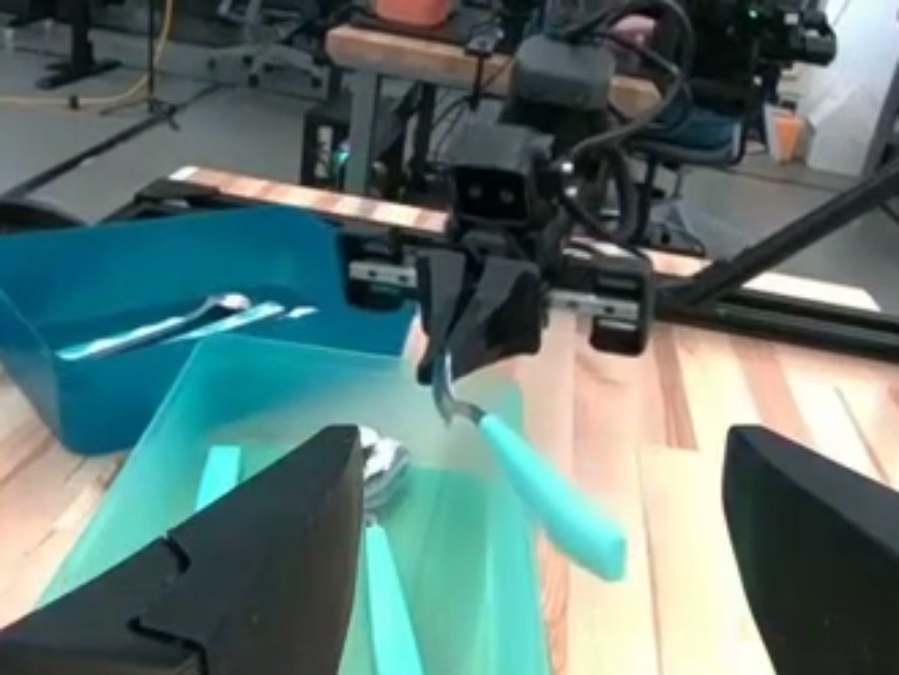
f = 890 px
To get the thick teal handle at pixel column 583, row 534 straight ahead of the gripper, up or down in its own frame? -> down
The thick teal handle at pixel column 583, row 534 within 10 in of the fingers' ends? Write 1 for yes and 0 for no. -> 1
